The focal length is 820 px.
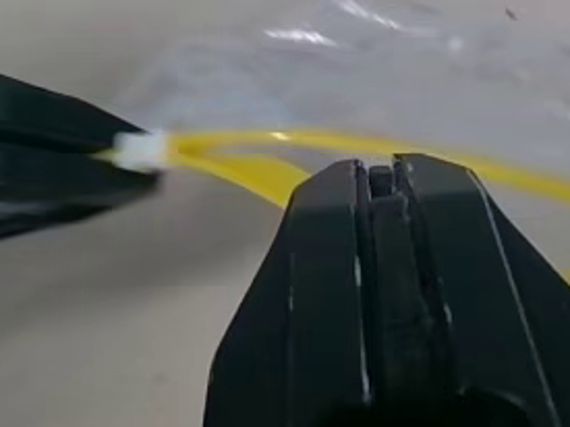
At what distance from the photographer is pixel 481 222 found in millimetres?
75

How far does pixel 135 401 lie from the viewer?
7.83 inches

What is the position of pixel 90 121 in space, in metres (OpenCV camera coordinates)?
(-0.042, -0.020, 0.176)

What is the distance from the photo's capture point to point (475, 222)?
0.244ft

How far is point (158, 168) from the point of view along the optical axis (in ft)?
0.608

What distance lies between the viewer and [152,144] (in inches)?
7.09

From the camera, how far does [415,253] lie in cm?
7.3

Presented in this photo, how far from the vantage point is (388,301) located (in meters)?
0.069

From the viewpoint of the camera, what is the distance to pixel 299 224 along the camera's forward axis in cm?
7.8

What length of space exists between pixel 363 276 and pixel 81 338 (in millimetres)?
151

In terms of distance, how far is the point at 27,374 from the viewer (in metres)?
0.205

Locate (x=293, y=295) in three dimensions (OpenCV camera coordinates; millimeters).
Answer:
(1, 7, 70)

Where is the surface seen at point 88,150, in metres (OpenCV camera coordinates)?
(-0.043, -0.014, 0.177)
